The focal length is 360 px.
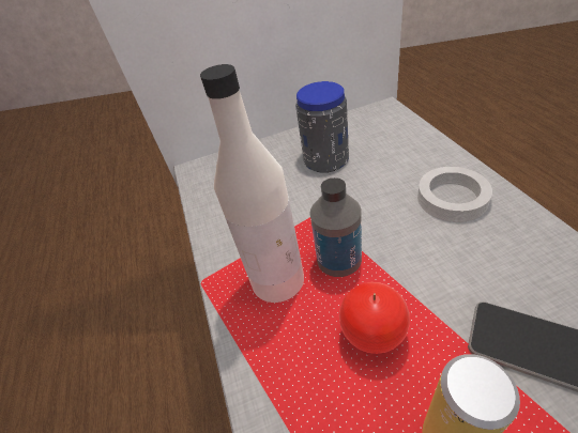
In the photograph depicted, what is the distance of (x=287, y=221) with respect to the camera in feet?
1.357

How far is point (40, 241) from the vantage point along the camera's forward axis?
1.771 m

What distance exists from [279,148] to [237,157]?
42.4 centimetres

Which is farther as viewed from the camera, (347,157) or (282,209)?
(347,157)

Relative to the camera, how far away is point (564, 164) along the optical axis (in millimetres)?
1608

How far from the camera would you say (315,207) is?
456 millimetres

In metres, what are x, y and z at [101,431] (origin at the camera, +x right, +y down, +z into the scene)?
(-0.560, 0.644, 1.092)

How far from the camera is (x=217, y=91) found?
0.309 metres

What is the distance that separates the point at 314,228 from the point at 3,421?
1.324 metres

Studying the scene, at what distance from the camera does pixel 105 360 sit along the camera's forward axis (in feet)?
4.128

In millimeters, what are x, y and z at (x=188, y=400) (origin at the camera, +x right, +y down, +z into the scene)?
(-306, 567, 1116)

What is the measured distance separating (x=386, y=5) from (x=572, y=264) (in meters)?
0.565

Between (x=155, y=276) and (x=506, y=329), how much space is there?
4.446 feet

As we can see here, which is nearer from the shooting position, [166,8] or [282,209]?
[282,209]

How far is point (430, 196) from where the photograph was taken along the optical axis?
1.837 ft

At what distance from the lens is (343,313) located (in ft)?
1.323
